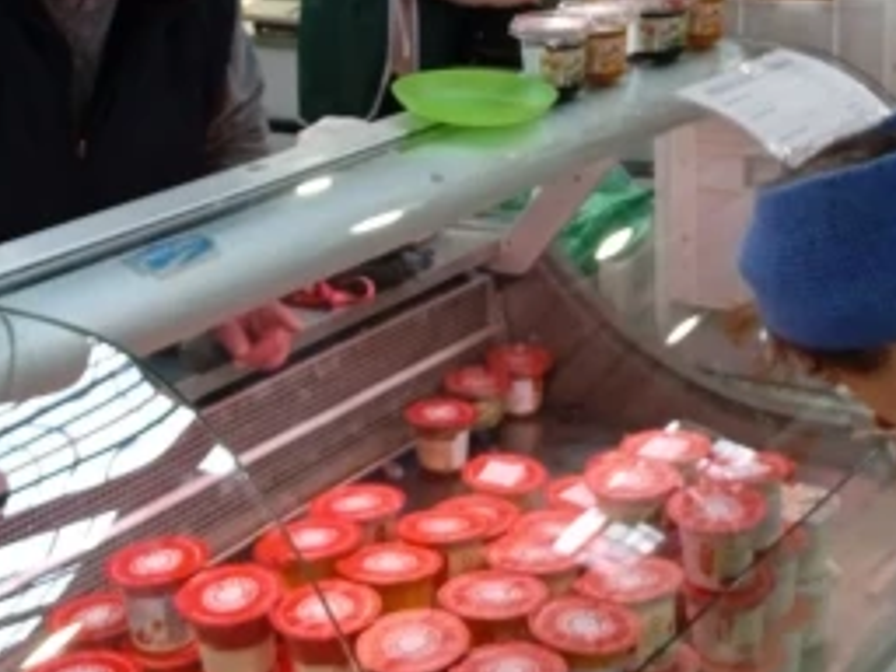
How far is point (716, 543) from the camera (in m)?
2.102
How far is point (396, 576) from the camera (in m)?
1.907
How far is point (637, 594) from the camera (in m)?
1.947
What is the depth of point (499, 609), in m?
1.863
